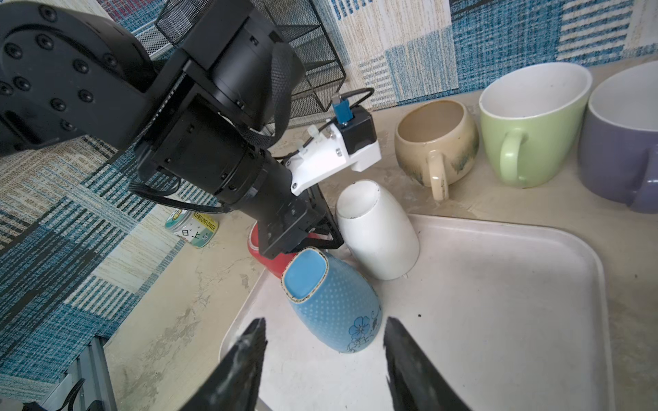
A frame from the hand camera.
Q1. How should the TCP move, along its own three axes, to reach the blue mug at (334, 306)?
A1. 0.008 m to the right; 0.089 m down; 0.091 m forward

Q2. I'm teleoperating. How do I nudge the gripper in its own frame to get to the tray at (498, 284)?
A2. 0.171 m to the right; 0.082 m down; 0.110 m forward

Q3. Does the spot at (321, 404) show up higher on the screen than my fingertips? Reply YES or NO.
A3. NO

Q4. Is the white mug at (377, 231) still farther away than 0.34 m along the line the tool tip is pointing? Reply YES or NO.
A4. NO

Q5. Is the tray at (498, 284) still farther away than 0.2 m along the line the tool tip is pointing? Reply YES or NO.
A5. NO

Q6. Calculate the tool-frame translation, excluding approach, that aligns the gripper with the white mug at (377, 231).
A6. 0.053 m to the right; 0.045 m down

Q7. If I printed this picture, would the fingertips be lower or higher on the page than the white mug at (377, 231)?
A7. lower

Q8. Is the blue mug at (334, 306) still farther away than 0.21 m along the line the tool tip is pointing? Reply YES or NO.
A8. NO

